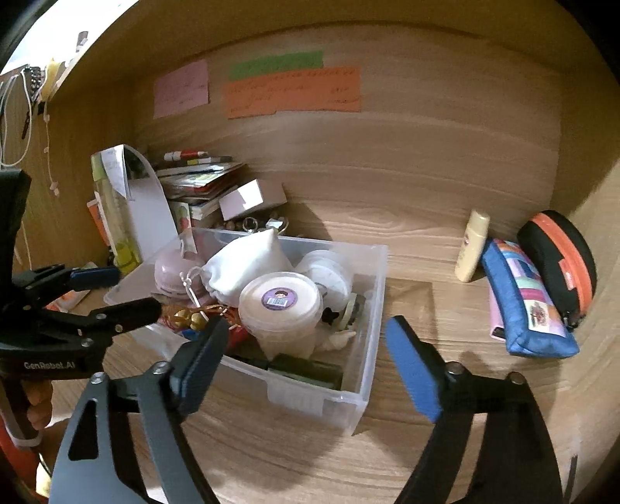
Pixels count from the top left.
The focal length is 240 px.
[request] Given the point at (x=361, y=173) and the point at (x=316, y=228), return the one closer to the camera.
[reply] the point at (x=361, y=173)
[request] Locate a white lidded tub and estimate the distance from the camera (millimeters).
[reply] (x=281, y=306), 184 millimeters
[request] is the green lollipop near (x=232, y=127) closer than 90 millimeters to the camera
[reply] I don't see any green lollipop in this image.
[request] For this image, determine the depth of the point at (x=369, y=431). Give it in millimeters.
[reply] 149 millimeters
